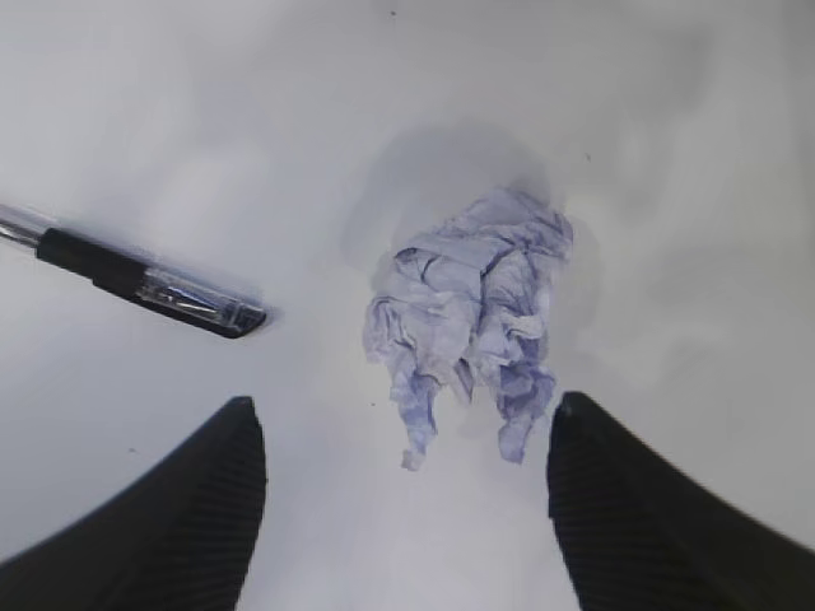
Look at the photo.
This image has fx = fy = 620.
**Relative to my fingertips, how far to the side is the bluish waste paper near (456, 318)?**
For the bluish waste paper near (456, 318): 0.016 metres right.

**Relative to my fingertips, how far to the side is the pen near (148, 285)?**
For the pen near (148, 285): 0.077 metres left.

**In the direction the gripper is pointing, how far off is the bluish waste paper near (456, 318)?**
0.053 metres more.

**Tell me whether the jaws would still fall short of the pen near (148, 285) once pushed 0.2 metres along their axis. True or false?**
False

